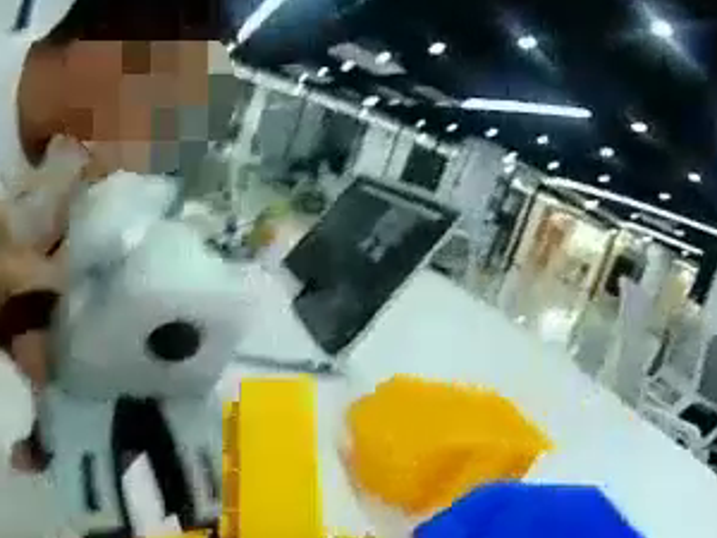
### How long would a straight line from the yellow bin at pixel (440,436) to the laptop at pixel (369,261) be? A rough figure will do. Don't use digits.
Thirty-five centimetres.

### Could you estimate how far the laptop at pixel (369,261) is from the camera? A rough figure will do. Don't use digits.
Seventy-two centimetres.

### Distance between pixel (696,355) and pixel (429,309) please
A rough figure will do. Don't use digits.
Two hundred six centimetres.

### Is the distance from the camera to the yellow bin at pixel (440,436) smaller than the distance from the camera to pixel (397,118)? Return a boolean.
True

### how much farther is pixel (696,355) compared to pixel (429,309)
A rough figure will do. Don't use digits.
One hundred nine centimetres.

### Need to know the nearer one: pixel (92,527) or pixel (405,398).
Pixel (92,527).

